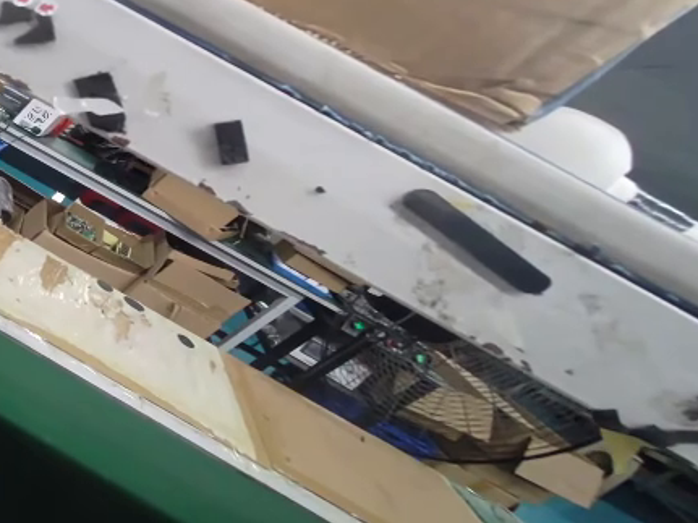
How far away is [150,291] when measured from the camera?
81.82 inches

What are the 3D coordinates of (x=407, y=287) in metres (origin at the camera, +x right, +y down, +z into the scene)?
(0.014, 0.009, 0.176)

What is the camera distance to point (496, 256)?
177 millimetres

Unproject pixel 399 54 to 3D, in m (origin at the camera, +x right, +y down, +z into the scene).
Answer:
(0.016, -0.070, 0.149)

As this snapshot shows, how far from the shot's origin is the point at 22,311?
0.64 m

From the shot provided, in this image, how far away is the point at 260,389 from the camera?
3.513ft

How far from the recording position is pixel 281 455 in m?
0.89

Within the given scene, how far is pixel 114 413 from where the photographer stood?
627 mm

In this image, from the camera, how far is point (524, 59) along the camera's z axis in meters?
0.15

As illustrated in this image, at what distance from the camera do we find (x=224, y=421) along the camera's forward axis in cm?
83.5

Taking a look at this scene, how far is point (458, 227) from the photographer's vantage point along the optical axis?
0.17 m

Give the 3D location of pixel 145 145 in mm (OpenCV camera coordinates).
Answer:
(-46, -39, 133)
